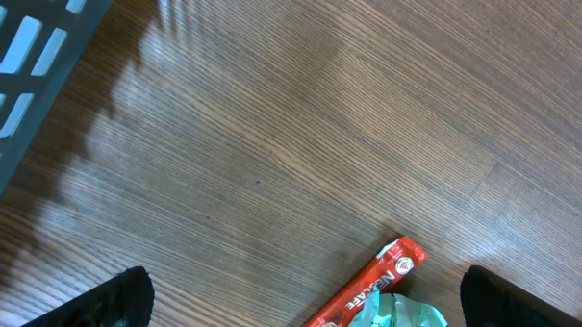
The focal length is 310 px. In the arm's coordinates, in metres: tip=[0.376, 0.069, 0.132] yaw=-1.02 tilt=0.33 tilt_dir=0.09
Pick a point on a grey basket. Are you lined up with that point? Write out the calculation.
Grey basket: pixel (48, 27)
Where the gripper would land: (279, 187)
Error right in the image: about -0.109 m
Error up in the image: about 0.092 m
Image right, in the arm's axes = (cos(yaw), sin(yaw)) = (cos(-1.02), sin(-1.02)) = (0.523, -0.852)
Image up, in the arm's axes = (-sin(yaw), cos(yaw)) = (0.852, 0.523)
Move = error right * image right + error up * image up = -0.109 * (0.523, -0.852) + 0.092 * (0.852, 0.523) = (0.021, 0.141) m
Goal = tip + move = (0.376, 0.069) + (0.021, 0.141) = (0.397, 0.210) m
Length of the move = sqrt(0.021^2 + 0.141^2) = 0.143 m
Lined up (within 0.02 m)? 0.143 >= 0.02, so no
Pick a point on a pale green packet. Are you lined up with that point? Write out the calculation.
Pale green packet: pixel (394, 321)
Where the gripper would land: (279, 187)
Error right in the image: about 0.080 m
Error up in the image: about -0.093 m
Image right, in the arm's axes = (cos(yaw), sin(yaw)) = (cos(-1.02), sin(-1.02)) = (0.523, -0.852)
Image up, in the arm's axes = (-sin(yaw), cos(yaw)) = (0.852, 0.523)
Move = error right * image right + error up * image up = 0.080 * (0.523, -0.852) + (-0.093) * (0.852, 0.523) = (-0.037, -0.117) m
Goal = tip + move = (0.376, 0.069) + (-0.037, -0.117) = (0.339, -0.048) m
Length of the move = sqrt((-0.037)^2 + (-0.117)^2) = 0.123 m
Lined up (within 0.02 m)? 0.123 >= 0.02, so no
